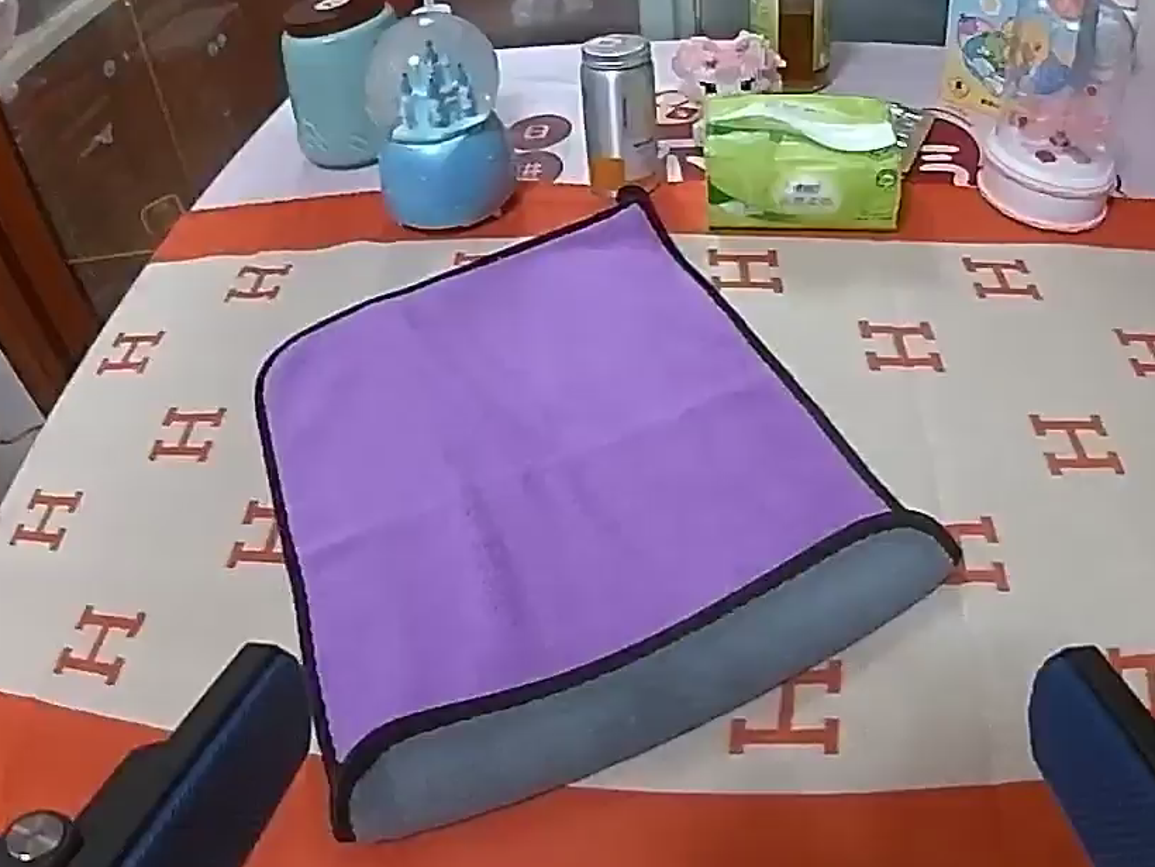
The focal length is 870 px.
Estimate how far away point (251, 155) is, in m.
0.73
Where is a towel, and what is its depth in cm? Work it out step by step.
Pixel: (555, 440)
Opposite edges: (296, 612), (813, 403)
Size in pixels = √((813 − 296)² + (612 − 403)²) = 558 px
Actual size ≈ 29.1 cm
Depth = focal length × actual size ÷ size in pixels = 870 × 29.1 ÷ 558 = 45.4 cm
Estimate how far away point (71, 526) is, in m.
0.43
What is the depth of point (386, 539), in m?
0.42
